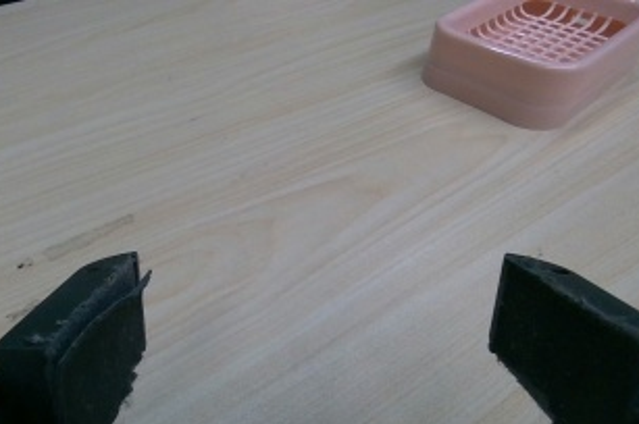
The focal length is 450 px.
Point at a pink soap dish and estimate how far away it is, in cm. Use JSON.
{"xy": [527, 57], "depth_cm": 22.4}
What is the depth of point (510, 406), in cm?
14.5
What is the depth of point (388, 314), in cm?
16.8
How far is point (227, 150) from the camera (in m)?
0.234
